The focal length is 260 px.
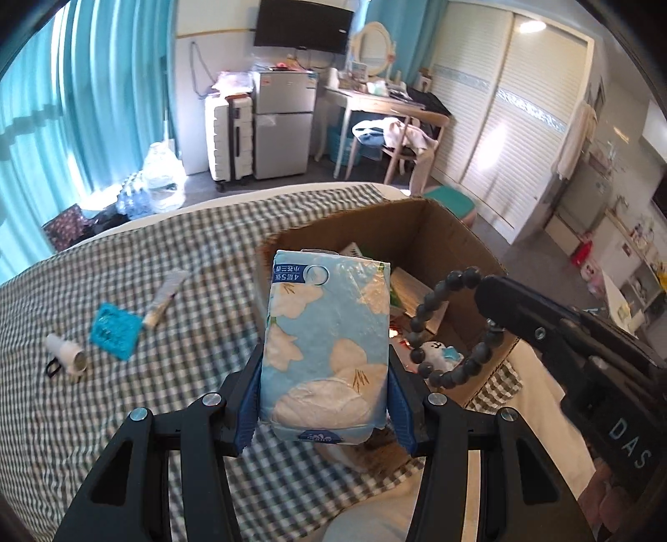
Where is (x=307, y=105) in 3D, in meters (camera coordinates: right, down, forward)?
(-0.105, -1.194, 1.398)

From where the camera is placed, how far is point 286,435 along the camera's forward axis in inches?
3.46

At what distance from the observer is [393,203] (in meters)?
0.311

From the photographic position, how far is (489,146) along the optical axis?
5.232 ft

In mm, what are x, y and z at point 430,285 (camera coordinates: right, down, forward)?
(174, -1, 392)

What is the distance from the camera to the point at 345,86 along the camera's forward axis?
1.478 m

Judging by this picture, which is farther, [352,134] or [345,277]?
[352,134]

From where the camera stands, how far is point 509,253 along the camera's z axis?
64.36 inches

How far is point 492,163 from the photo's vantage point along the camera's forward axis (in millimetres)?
1636

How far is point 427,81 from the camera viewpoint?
1727mm

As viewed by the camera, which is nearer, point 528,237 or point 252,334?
point 252,334

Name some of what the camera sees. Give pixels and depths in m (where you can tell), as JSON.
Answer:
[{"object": "checked cloth", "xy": [125, 408], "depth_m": 0.236}, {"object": "open cardboard box", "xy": [421, 225], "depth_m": 0.365}, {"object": "blue tissue pack", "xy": [327, 337], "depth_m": 0.095}, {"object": "bracelet", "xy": [442, 325]}, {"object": "white roll", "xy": [66, 352]}, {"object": "tube", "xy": [164, 298], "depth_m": 0.334}]

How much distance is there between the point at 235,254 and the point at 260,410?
13.50 inches

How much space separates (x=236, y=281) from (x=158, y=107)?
185.2 cm

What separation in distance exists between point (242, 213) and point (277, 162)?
4.653 feet

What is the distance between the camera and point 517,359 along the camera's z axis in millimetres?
348

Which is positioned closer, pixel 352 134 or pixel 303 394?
pixel 303 394

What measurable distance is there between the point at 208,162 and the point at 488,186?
232.1cm
